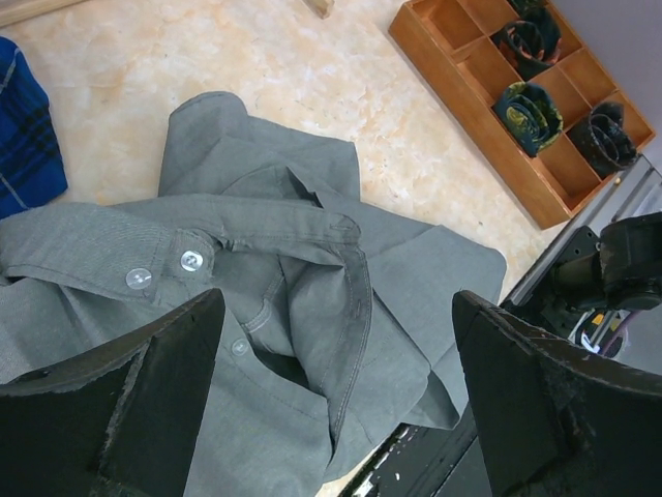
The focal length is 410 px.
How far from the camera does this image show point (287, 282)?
1.216 feet

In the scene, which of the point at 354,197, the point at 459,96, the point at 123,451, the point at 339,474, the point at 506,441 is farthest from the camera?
the point at 459,96

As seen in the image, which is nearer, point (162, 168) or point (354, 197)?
point (162, 168)

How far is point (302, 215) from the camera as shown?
0.353m

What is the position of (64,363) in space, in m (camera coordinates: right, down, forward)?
(-0.057, 0.024, 0.085)

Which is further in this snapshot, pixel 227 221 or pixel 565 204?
pixel 565 204

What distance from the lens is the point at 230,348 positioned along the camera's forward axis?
26.4 cm

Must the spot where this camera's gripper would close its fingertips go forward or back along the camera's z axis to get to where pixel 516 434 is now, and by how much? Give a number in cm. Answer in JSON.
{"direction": "back", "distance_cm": 5.4}

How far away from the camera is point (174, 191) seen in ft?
1.164

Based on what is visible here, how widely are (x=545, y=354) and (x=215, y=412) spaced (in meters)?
0.203

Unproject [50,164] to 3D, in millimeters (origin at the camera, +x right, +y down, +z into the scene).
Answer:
(-257, -76, 359)

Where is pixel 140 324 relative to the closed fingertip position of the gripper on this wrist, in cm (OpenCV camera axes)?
(-10.7, 2.2, 6.9)

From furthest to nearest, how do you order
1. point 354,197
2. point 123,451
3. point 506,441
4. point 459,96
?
point 459,96, point 354,197, point 506,441, point 123,451

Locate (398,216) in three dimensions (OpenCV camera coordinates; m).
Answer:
(0.068, -0.035, 0.440)

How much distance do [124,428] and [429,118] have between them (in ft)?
1.726

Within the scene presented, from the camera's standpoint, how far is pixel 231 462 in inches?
9.14

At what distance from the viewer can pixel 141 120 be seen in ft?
1.345

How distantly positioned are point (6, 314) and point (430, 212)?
0.414 m

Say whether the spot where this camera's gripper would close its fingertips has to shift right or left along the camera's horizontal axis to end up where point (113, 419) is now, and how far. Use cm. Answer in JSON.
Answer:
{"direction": "left", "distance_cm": 4.4}

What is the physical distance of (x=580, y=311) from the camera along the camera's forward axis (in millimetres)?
487

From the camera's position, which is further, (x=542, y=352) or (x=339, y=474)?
(x=339, y=474)

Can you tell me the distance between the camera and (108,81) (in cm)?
41.1

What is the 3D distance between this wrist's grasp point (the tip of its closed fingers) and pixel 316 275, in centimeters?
20.5

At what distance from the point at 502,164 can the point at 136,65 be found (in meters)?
0.452

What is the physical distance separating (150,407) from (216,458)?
162 mm

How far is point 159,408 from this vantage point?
97mm

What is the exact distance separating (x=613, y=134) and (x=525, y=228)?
18.6 centimetres
